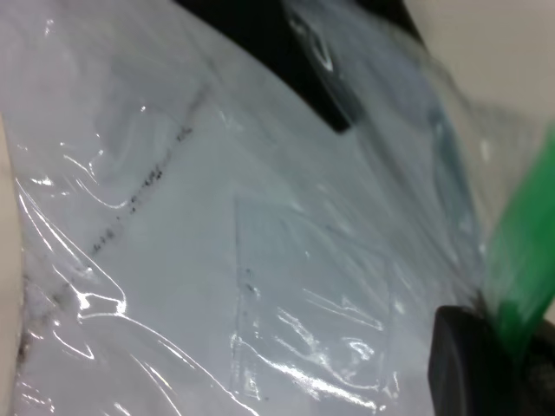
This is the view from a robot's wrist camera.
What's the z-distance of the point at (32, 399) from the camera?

About 249 mm from the camera.

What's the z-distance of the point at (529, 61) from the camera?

About 215 mm from the camera.

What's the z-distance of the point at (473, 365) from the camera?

About 104 mm from the camera.

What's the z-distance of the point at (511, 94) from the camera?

About 216 mm from the camera.

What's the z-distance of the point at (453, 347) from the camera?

About 119 mm from the camera.

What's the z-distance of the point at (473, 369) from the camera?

About 103 mm from the camera.

